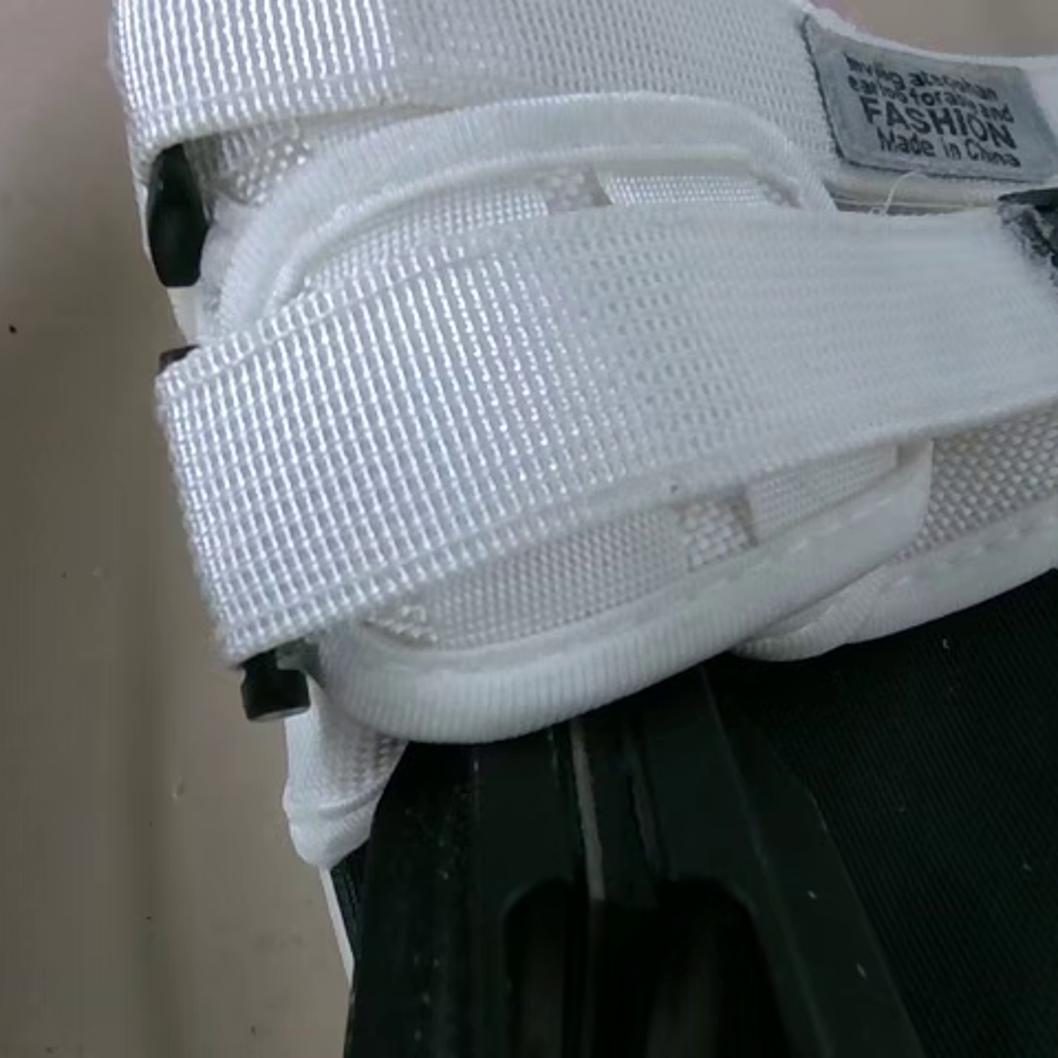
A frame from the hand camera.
Hey, how wide's the thin white strap at (x=536, y=380)? In cm, please.
Answer: 2.2 centimeters.
What's the camera's distance to the thin white strap at (x=536, y=380)? In cm, please.
Answer: 5.9 centimeters.
